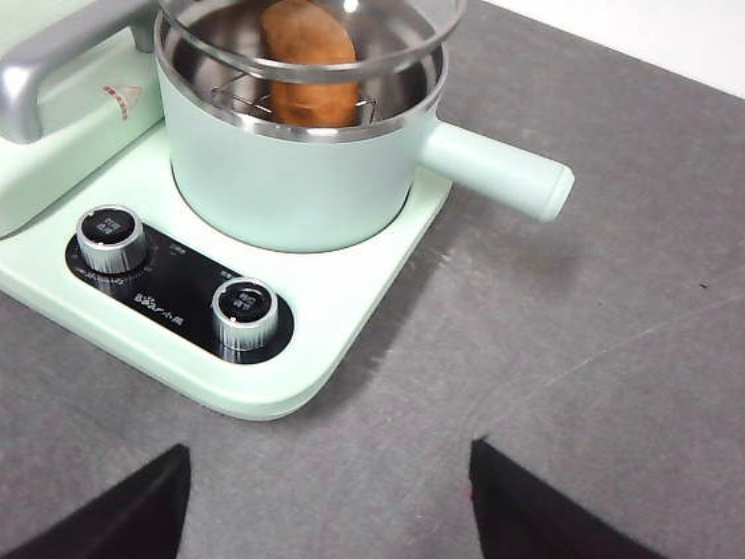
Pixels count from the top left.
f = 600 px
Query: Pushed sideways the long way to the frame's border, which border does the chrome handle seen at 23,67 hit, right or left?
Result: right
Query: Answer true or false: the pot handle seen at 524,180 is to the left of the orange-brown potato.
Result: false
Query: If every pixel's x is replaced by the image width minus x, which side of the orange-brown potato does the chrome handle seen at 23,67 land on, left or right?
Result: right
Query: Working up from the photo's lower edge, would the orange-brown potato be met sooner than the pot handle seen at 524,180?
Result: no
